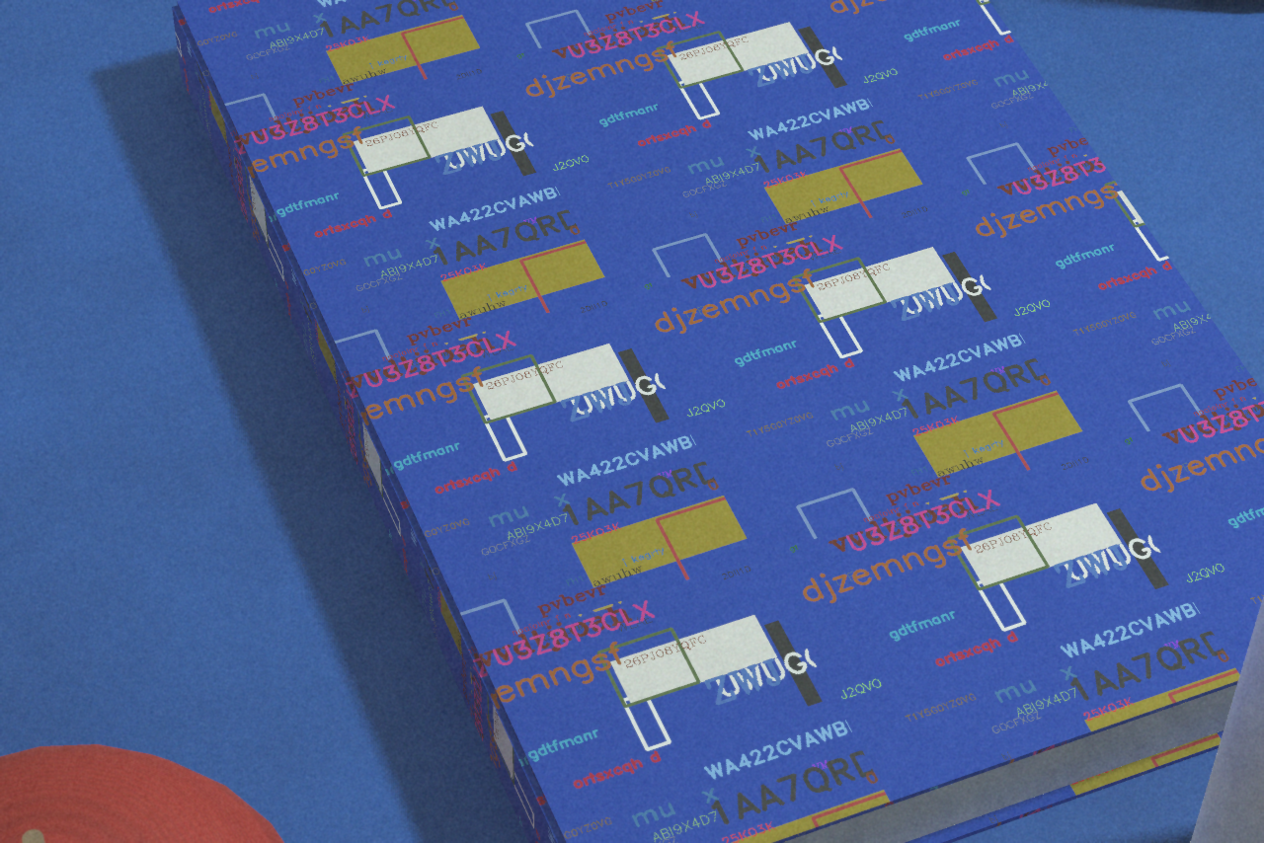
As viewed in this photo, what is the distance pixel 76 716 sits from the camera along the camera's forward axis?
0.461 meters

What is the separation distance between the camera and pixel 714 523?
463 millimetres

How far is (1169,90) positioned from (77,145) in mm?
191

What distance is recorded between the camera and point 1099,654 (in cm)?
45.0

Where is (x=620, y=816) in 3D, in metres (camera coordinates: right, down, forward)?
(-0.002, 0.055, 0.431)

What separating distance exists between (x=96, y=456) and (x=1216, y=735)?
17.8 cm

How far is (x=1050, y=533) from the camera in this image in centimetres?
46.3

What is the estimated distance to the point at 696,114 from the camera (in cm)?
51.8

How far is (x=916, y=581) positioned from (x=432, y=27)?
0.455 feet

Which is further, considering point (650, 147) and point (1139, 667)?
point (650, 147)

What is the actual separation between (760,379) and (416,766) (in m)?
0.081

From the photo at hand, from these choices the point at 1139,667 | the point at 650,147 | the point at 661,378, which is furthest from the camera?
the point at 650,147

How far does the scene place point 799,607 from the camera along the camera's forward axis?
1.489ft

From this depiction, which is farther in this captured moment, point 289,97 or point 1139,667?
point 289,97

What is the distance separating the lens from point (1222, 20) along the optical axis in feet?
1.839

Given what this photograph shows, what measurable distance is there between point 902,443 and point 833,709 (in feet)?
0.165

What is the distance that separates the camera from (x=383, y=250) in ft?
1.631

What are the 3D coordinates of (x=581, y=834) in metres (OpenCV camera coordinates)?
(-0.007, 0.057, 0.429)

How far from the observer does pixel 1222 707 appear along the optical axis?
45.6 cm

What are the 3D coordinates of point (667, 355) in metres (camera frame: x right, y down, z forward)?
(0.005, -0.010, 0.484)

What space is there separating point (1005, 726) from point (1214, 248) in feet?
0.391

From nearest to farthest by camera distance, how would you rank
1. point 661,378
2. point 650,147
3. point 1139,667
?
point 1139,667
point 661,378
point 650,147
